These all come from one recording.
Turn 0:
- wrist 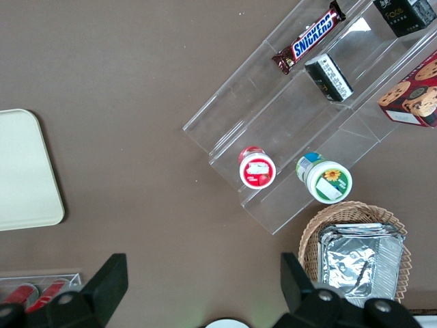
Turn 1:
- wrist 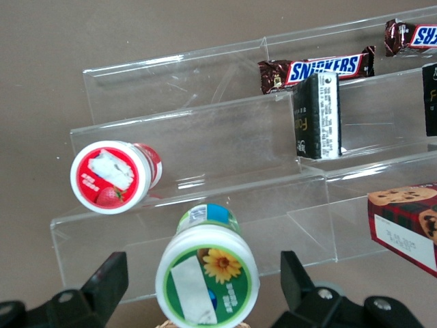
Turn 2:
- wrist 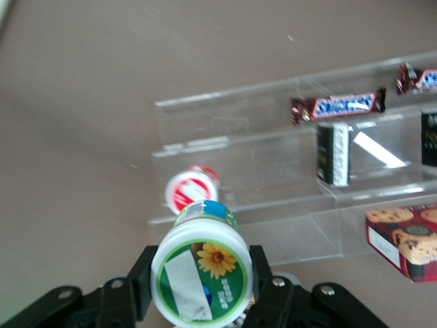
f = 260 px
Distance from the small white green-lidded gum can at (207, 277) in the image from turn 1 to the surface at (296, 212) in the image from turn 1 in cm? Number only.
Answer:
11.4
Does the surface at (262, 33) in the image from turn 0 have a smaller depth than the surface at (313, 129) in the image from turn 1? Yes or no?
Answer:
no
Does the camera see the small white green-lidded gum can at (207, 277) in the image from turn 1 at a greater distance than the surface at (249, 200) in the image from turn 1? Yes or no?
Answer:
no
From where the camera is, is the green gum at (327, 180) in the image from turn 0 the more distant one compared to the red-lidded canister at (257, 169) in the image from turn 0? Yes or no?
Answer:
no
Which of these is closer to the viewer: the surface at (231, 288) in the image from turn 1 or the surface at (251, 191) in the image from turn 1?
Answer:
surface at (231, 288) in the image from turn 1
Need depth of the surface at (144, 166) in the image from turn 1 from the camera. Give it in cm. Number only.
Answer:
19.2
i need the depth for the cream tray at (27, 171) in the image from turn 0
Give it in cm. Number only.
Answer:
58.1
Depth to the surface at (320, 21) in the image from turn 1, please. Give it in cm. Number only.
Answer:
35.7
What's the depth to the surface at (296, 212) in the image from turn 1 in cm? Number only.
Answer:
22.1
